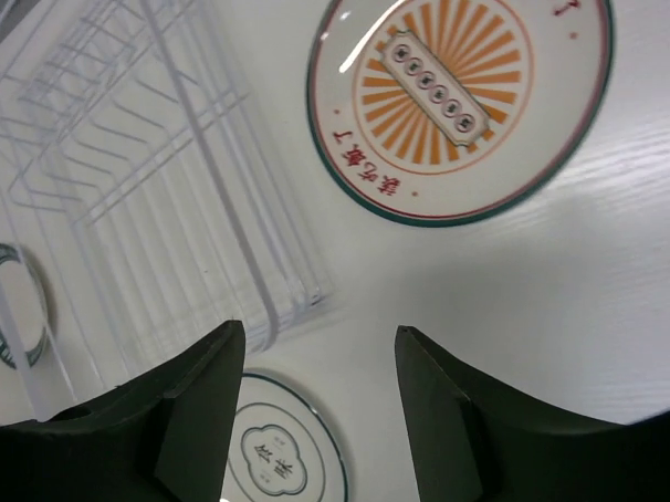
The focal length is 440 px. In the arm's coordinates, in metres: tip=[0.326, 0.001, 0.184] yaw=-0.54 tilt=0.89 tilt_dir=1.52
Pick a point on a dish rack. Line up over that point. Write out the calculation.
Dish rack: at (121, 157)
Spot straight below the gripper: (453, 276)
Gap right in the image ≈ -0.355 m
Gap up in the image ≈ 0.114 m
Image right, in the arm's axes = (cos(yaw), sin(yaw)) = (cos(-0.54), sin(-0.54)) = (0.858, -0.514)
Image up, in the arm's axes = (-sin(yaw), cos(yaw)) = (0.514, 0.858)
Move = gap right × image right + gap up × image up = -0.355 × (0.858, -0.514) + 0.114 × (0.514, 0.858) = (-0.246, 0.280) m
New position = tip + move = (0.326, 0.001) + (-0.246, 0.280) = (0.080, 0.281) m
Distance to move = √((-0.246)² + 0.280²) = 0.373 m
Lined up to begin with (within 0.02 m)? 0.373 ≥ 0.02, so no
